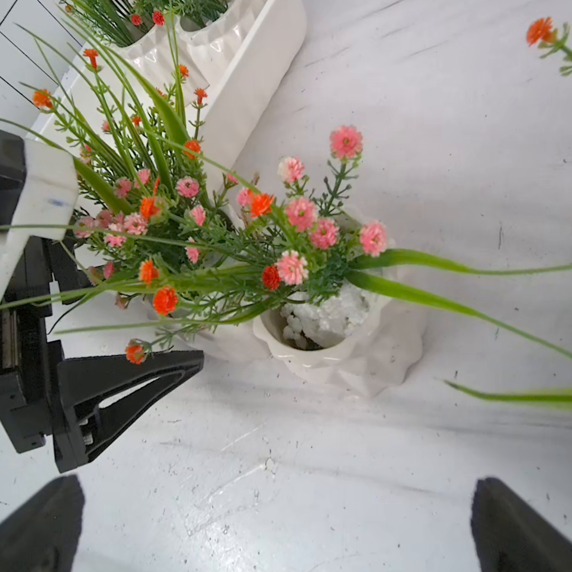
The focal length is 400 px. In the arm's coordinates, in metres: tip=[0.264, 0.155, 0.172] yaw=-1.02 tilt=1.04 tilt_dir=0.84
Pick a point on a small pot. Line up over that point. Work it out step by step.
Small pot: at (368, 362)
Where the gripper would land: (397, 506)
Gap right in the picture ≈ 0.004 m
Gap up in the picture ≈ 0.060 m
Picture right, in the arm's axes = (cos(yaw), sin(yaw)) = (cos(-1.02), sin(-1.02)) = (0.523, -0.852)
Picture up, in the arm's axes = (-sin(yaw), cos(yaw)) = (0.852, 0.523)
Move = gap right × picture right + gap up × picture up = 0.004 × (0.523, -0.852) + 0.060 × (0.852, 0.523) = (0.053, 0.028) m
Goal = tip + move = (0.264, 0.155) + (0.053, 0.028) = (0.317, 0.183) m
Length of the move = √(0.053² + 0.028²) = 0.060 m
Lined up before moving (within 0.02 m)? 0.060 ≥ 0.02, so no
